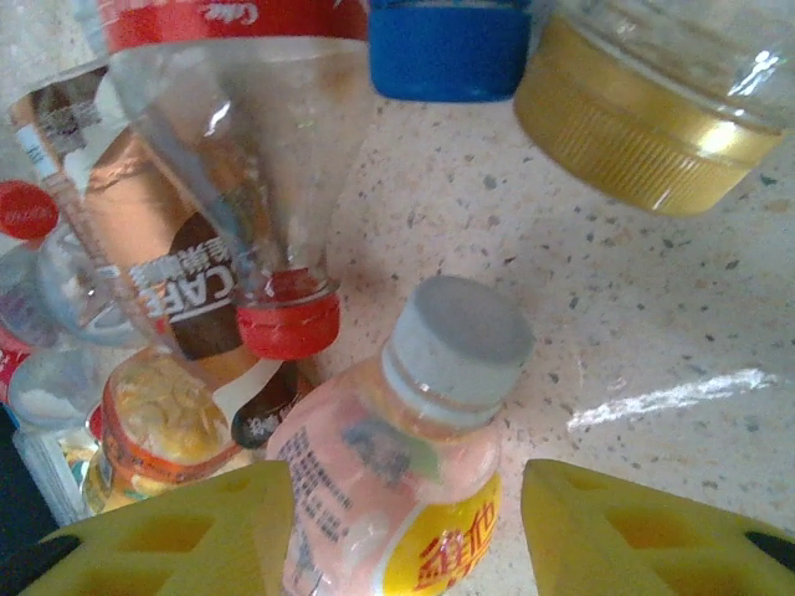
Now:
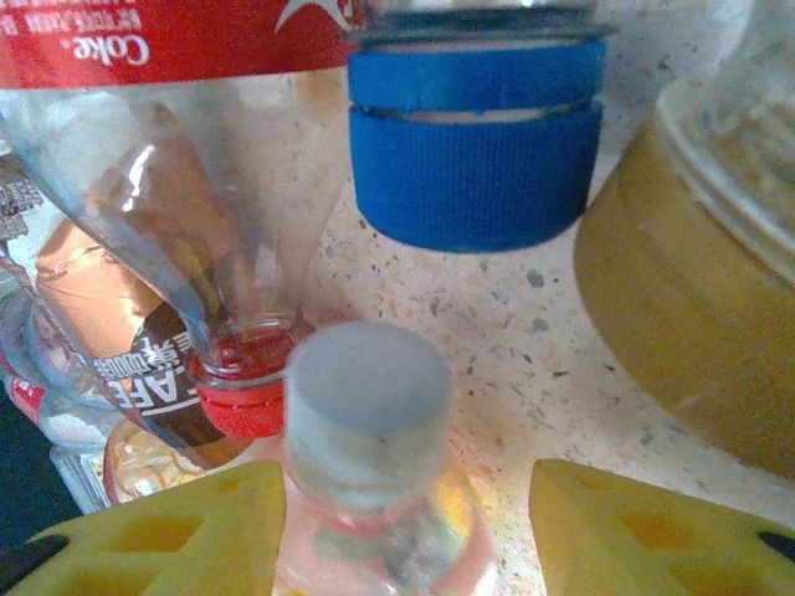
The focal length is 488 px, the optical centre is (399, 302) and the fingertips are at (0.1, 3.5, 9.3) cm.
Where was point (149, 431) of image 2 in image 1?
[167, 349]
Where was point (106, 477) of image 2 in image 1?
[107, 419]
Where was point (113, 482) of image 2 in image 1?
[117, 419]
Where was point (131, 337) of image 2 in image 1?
[169, 241]
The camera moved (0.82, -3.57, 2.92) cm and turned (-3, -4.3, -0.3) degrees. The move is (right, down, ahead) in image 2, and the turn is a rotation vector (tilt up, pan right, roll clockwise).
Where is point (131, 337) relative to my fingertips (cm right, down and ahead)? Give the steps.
In image 1: (169, 241)
Lens distortion: small
Without the rotation = (169, 241) rotated by (3, 4.3, 0.3) degrees = (211, 216)
Shift in y = 216 - 337 = -121 px
Pixels from centre = 216 - 302 = -86 px
Depth = (focal length * move down - pixels from centre * move ahead) / shift = (488 * (-3.57) - (-86) * 2.92) / (-121) = (-1742.16 - (-251.12)) / (-121) = -1491.04 / (-121) = 12.3 cm
Right of the camera = (x - centre x) * depth / focal length = (131 - 399) * 12.3 / 488 = -6.8 cm
Down from the camera = (y - centre y) * depth / focal length = (337 - 302) * 12.3 / 488 = 0.9 cm
From the fingertips = (right, down, depth) - fingertips = (-6.8, 0.9, 12.3) - (0.1, 3.5, 9.3) = (-6.9, -2.6, 3.0) cm
Between the fingers? no
